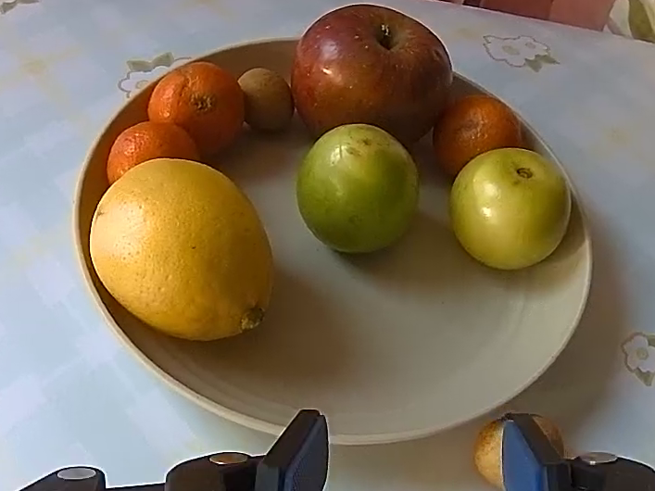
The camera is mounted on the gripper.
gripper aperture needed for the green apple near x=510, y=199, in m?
0.045m.
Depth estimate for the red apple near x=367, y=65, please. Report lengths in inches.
10.2in.
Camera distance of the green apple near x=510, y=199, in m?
0.253m.
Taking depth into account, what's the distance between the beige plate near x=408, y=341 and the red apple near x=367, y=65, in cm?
10.6cm.
